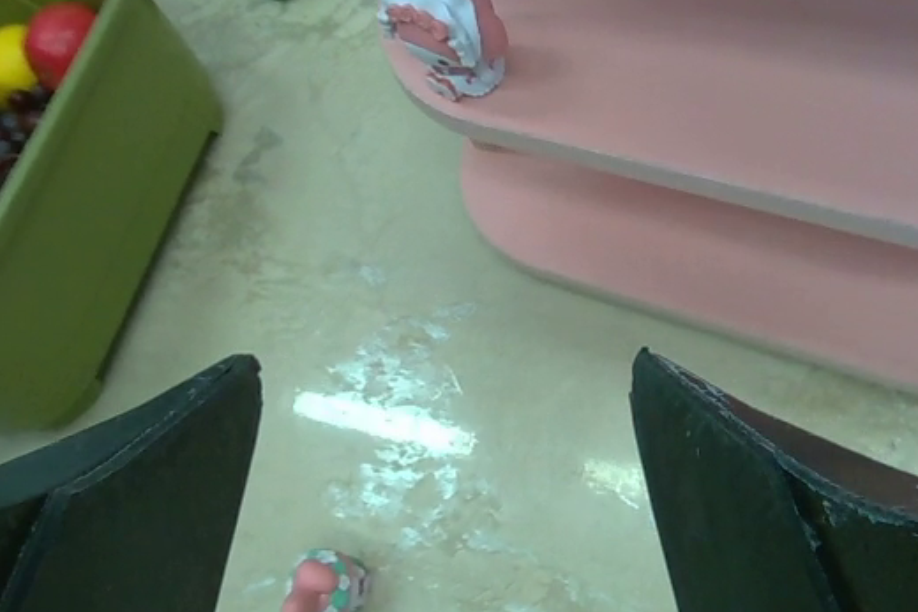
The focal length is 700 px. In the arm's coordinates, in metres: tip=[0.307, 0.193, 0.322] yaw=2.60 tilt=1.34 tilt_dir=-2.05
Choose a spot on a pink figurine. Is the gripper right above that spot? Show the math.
Pink figurine: pixel (440, 13)
Spot straight below the gripper: (578, 532)
Offset right in the picture ≈ -0.016 m
Offset up in the picture ≈ 0.167 m
Picture right, in the arm's axes = (cos(yaw), sin(yaw)) = (cos(2.60), sin(2.60)) = (-0.857, 0.516)
Picture up, in the arm's axes = (-sin(yaw), cos(yaw)) = (-0.516, -0.857)
Move = offset right * picture right + offset up * picture up = -0.016 * (-0.857, 0.516) + 0.167 * (-0.516, -0.857) = (-0.072, -0.151) m
Target = tip + move = (0.307, 0.193) + (-0.072, -0.151) = (0.235, 0.042) m
Distance to move = sqrt((-0.072)^2 + (-0.151)^2) = 0.167 m
Lined up (within 0.02 m)? 0.167 >= 0.02, so no
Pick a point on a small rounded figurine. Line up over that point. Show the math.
Small rounded figurine: pixel (331, 582)
Spot straight below the gripper: (578, 532)
Offset right in the picture ≈ -0.134 m
Offset up in the picture ≈ -0.029 m
Picture right, in the arm's axes = (cos(yaw), sin(yaw)) = (cos(2.60), sin(2.60)) = (-0.857, 0.516)
Picture up, in the arm's axes = (-sin(yaw), cos(yaw)) = (-0.516, -0.857)
Move = offset right * picture right + offset up * picture up = -0.134 * (-0.857, 0.516) + (-0.029) * (-0.516, -0.857) = (0.130, -0.044) m
Target = tip + move = (0.307, 0.193) + (0.130, -0.044) = (0.437, 0.149) m
Distance to move = sqrt(0.130^2 + (-0.044)^2) = 0.137 m
Lined up before moving (within 0.02 m)? 0.137 >= 0.02, so no
